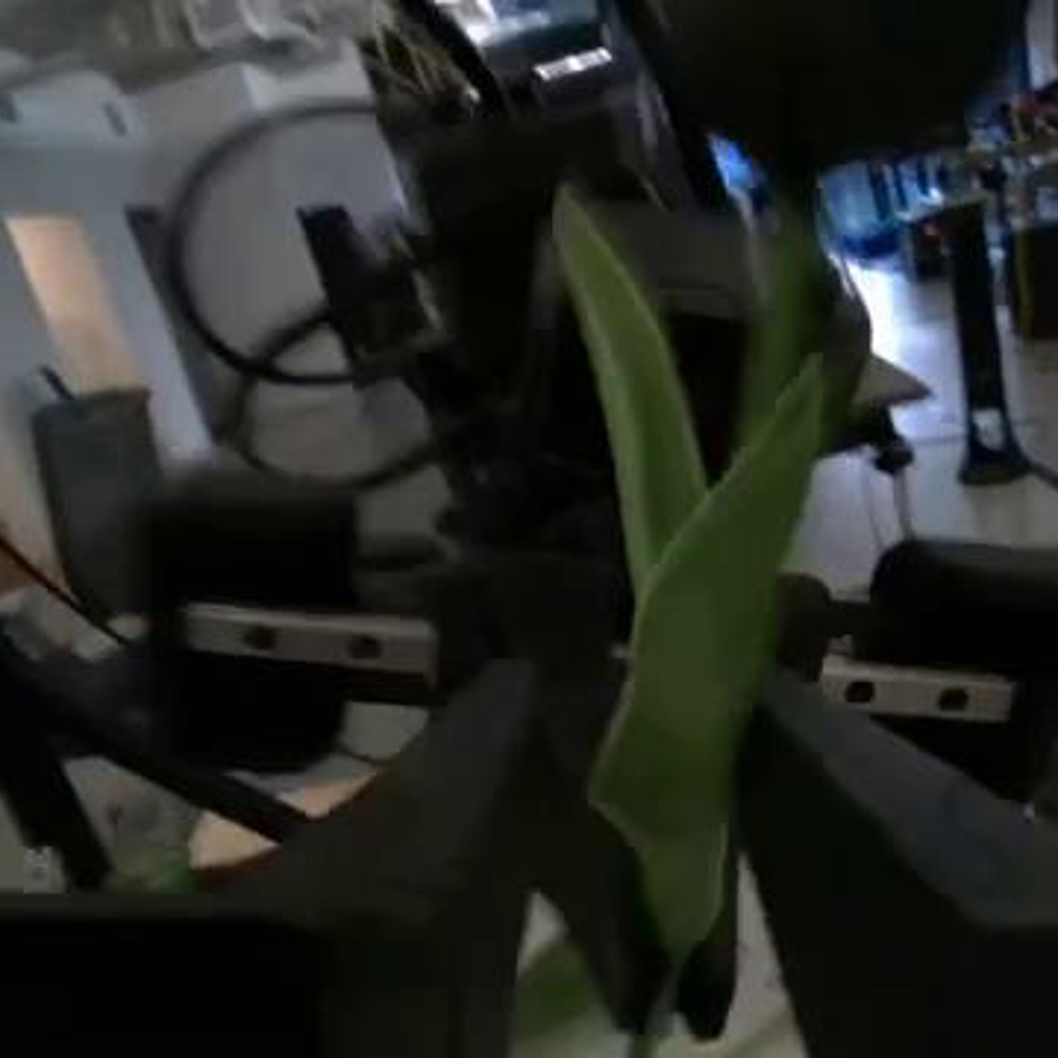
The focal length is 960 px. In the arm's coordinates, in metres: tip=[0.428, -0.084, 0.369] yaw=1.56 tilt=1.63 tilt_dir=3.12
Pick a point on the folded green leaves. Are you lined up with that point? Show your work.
Folded green leaves: pixel (686, 733)
Spot straight below the gripper: (686, 877)
Error right in the picture ≈ 0.004 m
Error up in the picture ≈ -0.009 m (as if seen from straight overhead; perspective puts the point's pixel above the landing spot)
Picture right, in the arm's axes = (cos(yaw), sin(yaw)) = (cos(1.56), sin(1.56)) = (0.011, 1.000)
Picture up, in the arm's axes = (-sin(yaw), cos(yaw)) = (-1.000, 0.011)
Move = error right · picture right + error up · picture up = 0.004 · (0.011, 1.000) + (-0.009) · (-1.000, 0.011) = (0.009, 0.004) m
Target = tip + move = (0.428, -0.084) + (0.009, 0.004) = (0.437, -0.080) m
Length of the move = √(0.009² + 0.004²) = 0.010 m
Lined up (within 0.02 m)? 0.010 < 0.02, so yes
